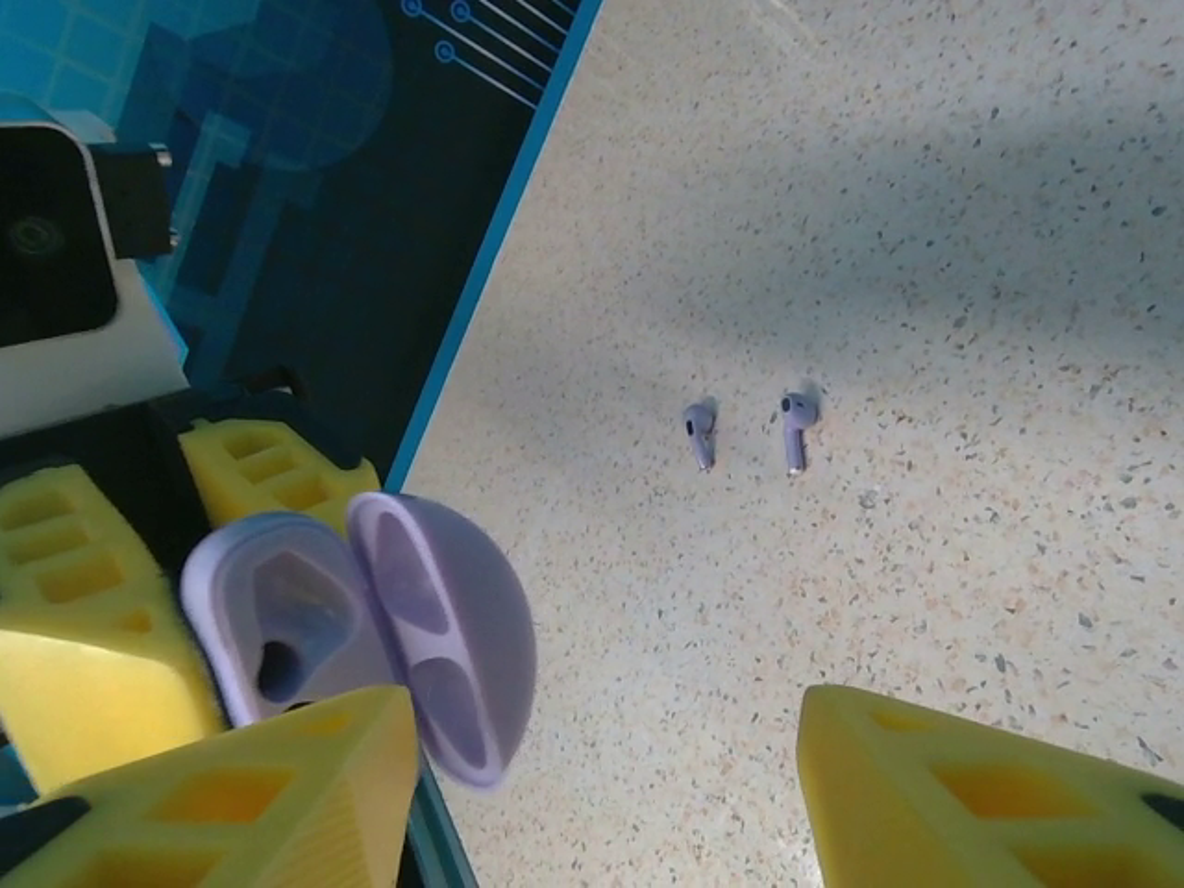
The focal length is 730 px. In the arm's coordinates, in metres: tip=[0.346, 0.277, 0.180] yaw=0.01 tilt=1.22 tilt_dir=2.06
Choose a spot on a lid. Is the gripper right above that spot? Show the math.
Lid: pixel (444, 637)
Going straight down, the gripper lands at: (1119, 790)
Gap right in the picture: about -0.015 m
Gap up in the picture: about 0.011 m
Picture right, in the arm's axes = (cos(yaw), sin(yaw)) = (cos(0.01), sin(0.01)) = (1.000, 0.010)
Picture up, in the arm's axes = (-sin(yaw), cos(yaw)) = (-0.010, 1.000)
Move = gap right * picture right + gap up * picture up = -0.015 * (1.000, 0.010) + 0.011 * (-0.010, 1.000) = (-0.015, 0.011) m
Target = tip + move = (0.346, 0.277) + (-0.015, 0.011) = (0.331, 0.288) m
Distance to move = sqrt((-0.015)^2 + 0.011^2) = 0.019 m
Lined up (within 0.02 m)? 0.019 < 0.02, so yes
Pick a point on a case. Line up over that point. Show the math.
Case: pixel (278, 631)
Going straight down, the gripper lands at: (1119, 790)
Gap right in the picture: about -0.031 m
Gap up in the picture: about 0.012 m
Picture right, in the arm's axes = (cos(yaw), sin(yaw)) = (cos(0.01), sin(0.01)) = (1.000, 0.010)
Picture up, in the arm's axes = (-sin(yaw), cos(yaw)) = (-0.010, 1.000)
Move = gap right * picture right + gap up * picture up = -0.031 * (1.000, 0.010) + 0.012 * (-0.010, 1.000) = (-0.031, 0.012) m
Target = tip + move = (0.346, 0.277) + (-0.031, 0.012) = (0.315, 0.289) m
Distance to move = sqrt((-0.031)^2 + 0.012^2) = 0.033 m
Lined up to begin with (within 0.02 m)? 0.033 >= 0.02, so no
